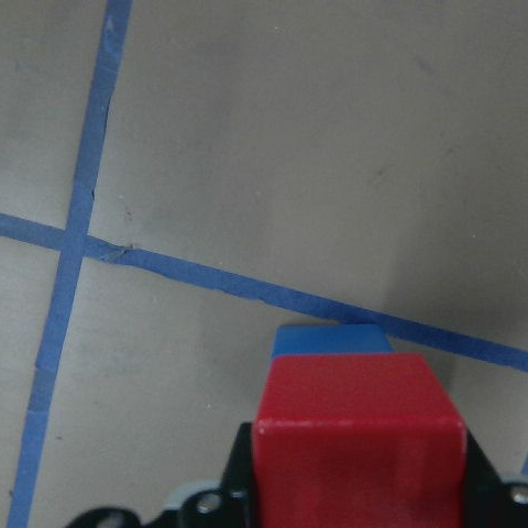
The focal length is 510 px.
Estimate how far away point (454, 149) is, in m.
0.225
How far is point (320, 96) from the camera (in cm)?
22.0
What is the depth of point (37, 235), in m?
0.228
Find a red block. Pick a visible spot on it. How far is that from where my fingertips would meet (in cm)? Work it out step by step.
Where the fingertips would meet: pixel (350, 448), depth: about 16.0 cm
Red block: pixel (360, 433), depth: about 12.2 cm
Ahead = object depth - fingertip depth = 12.2 - 16.0 = -3.8 cm
Right of the fingertips: about 0.0 cm
Down from the fingertips: about -1.7 cm
Distance = sqrt(ahead^2 + right^2 + down^2) = sqrt((-3.8)^2 + 0.0^2 + (-1.7)^2) = 4.2 cm
